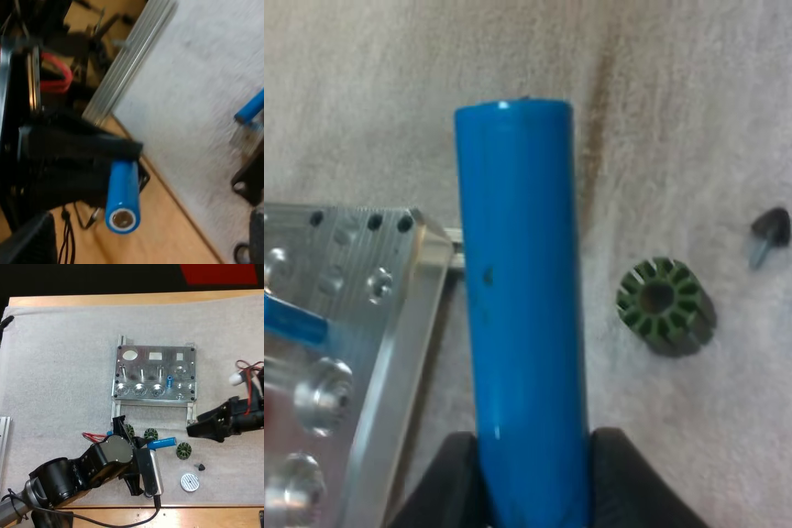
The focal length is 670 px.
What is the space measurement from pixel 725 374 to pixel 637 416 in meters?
0.046

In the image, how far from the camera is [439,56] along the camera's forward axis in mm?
468

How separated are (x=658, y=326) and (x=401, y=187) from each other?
214 mm

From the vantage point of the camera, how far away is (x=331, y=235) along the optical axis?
37.9 cm

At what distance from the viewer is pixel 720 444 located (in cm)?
31.0

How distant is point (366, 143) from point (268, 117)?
0.109 meters

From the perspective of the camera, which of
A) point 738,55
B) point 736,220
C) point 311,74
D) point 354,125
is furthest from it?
point 311,74

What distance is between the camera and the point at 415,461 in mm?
369

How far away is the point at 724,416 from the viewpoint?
1.027 feet

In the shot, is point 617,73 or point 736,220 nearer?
point 736,220

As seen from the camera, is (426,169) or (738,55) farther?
(426,169)

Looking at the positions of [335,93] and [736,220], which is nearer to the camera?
[736,220]

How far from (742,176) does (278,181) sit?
32.9 cm

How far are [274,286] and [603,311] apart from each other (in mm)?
191

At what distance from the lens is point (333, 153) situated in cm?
48.0

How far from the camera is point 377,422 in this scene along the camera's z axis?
33.6 cm

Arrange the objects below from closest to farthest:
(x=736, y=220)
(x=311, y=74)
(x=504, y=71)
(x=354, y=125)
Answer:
(x=736, y=220) < (x=504, y=71) < (x=354, y=125) < (x=311, y=74)

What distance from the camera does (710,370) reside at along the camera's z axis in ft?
1.059

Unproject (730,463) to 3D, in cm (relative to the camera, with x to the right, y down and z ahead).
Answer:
(9.1, 9.0, 30.5)

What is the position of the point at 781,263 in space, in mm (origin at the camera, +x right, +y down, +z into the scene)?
(121, 0, 327)

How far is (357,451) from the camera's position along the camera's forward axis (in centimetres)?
32.7

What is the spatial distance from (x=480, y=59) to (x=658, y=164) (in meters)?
0.154

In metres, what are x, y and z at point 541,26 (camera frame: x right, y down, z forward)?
(0.009, -0.154, 0.438)
